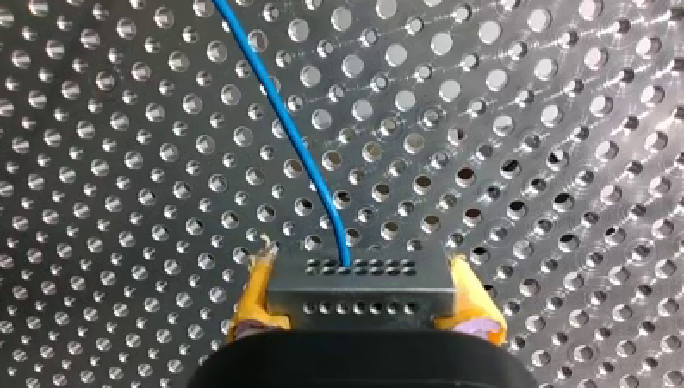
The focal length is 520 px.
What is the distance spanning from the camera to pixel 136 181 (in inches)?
10.63

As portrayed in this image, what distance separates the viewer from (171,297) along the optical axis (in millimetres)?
287

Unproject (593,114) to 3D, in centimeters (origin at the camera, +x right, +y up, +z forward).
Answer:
(10.8, 3.4, 22.2)

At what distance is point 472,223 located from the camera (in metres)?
0.247

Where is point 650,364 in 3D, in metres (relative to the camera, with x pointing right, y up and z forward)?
(0.152, -0.084, 0.252)

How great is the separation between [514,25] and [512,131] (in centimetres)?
4.5

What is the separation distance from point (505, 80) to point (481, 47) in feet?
0.058

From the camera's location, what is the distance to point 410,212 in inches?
9.82

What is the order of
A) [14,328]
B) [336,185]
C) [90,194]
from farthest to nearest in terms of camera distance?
1. [14,328]
2. [90,194]
3. [336,185]

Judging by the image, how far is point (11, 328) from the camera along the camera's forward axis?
0.319 meters

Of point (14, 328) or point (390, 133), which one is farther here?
point (14, 328)

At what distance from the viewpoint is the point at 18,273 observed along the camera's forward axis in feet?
0.988

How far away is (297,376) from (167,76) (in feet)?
0.686

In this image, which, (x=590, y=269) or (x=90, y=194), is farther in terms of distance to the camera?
(x=90, y=194)

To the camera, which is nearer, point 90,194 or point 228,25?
point 228,25

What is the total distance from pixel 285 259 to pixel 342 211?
0.443ft

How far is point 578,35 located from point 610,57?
0.017 meters

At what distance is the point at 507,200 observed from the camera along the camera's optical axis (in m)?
0.239

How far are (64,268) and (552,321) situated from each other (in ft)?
0.863

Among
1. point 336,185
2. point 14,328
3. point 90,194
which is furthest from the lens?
point 14,328

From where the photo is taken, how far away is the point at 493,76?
0.740ft

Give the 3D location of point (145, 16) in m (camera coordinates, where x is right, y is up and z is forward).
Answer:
(-0.090, 0.082, 0.244)

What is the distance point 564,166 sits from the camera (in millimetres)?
231
